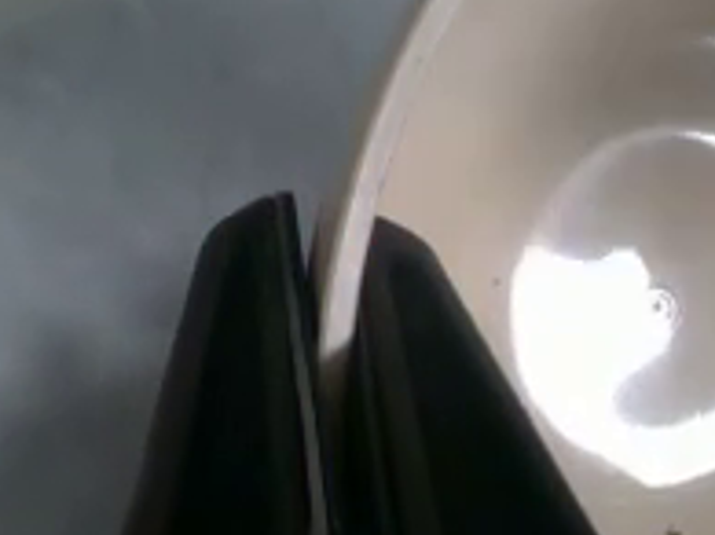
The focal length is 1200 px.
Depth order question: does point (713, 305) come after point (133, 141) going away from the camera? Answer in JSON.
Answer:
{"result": false}
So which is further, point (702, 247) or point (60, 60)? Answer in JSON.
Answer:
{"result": "point (60, 60)"}
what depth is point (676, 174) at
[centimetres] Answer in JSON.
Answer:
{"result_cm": 17}
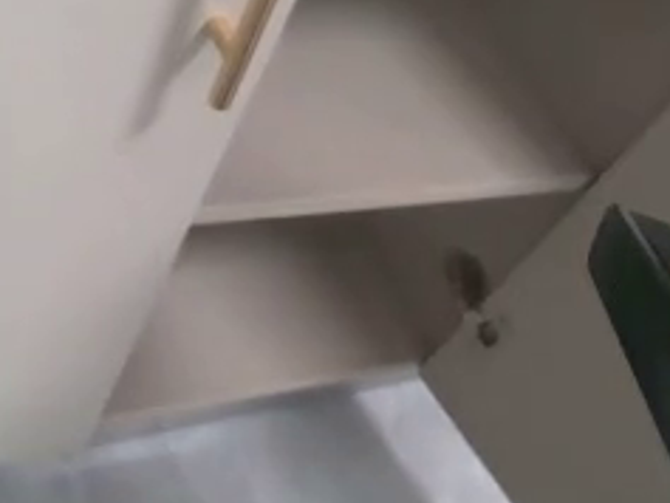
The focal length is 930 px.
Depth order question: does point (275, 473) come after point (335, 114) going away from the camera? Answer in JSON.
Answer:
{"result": true}
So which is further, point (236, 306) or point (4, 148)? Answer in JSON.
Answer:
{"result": "point (236, 306)"}
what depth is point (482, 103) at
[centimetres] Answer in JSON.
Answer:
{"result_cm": 82}
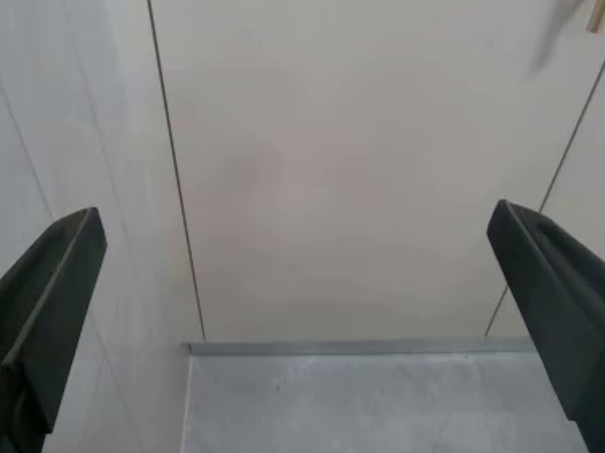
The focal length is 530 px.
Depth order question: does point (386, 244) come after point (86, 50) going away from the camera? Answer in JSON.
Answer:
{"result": true}
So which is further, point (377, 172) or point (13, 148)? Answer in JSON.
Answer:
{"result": "point (377, 172)"}
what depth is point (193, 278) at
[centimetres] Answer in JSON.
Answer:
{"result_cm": 67}
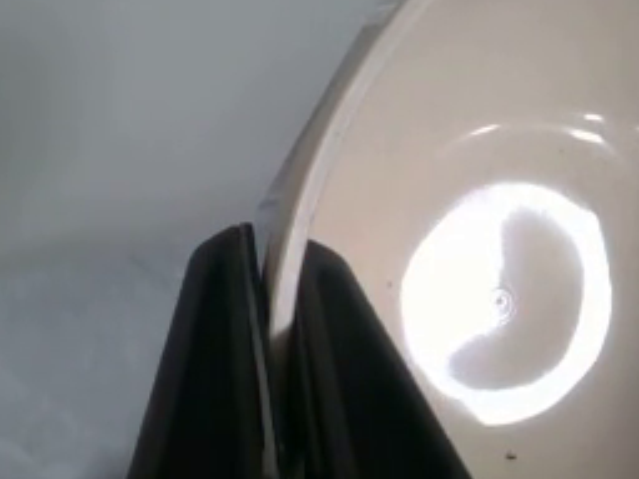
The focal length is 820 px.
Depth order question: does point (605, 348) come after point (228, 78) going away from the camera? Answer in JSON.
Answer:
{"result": false}
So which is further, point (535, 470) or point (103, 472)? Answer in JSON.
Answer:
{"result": "point (103, 472)"}
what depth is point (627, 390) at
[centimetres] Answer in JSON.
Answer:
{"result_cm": 19}
